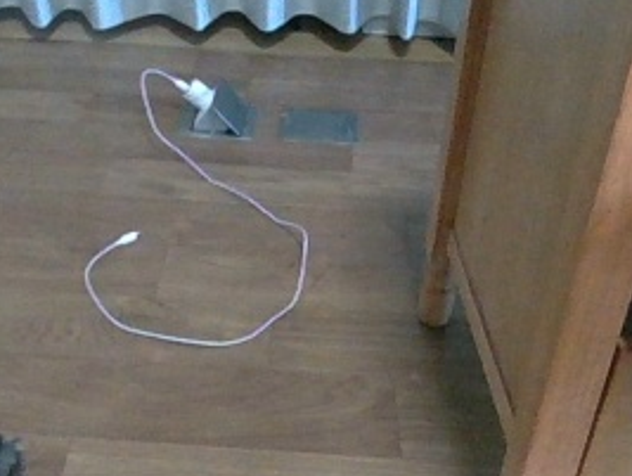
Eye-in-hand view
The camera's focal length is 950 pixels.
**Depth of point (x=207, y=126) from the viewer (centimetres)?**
145.4 centimetres

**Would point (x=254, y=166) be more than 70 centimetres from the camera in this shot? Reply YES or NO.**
YES

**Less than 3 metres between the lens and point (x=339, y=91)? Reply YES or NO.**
YES

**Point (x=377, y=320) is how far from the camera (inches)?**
41.1 inches

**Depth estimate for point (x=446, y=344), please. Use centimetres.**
101.1 centimetres

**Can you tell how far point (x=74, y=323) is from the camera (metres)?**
1.007 metres

